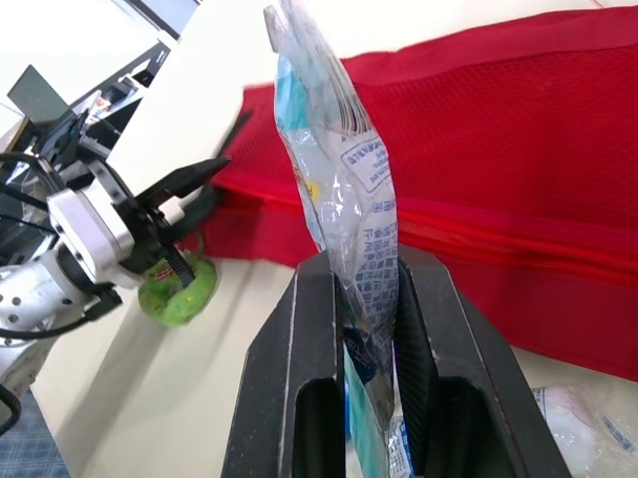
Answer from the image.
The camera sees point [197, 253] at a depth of 13 inches.
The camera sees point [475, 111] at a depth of 8 inches.
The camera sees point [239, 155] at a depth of 13 inches.
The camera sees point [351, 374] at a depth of 3 inches.
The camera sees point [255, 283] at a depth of 11 inches.
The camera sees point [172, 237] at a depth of 11 inches.
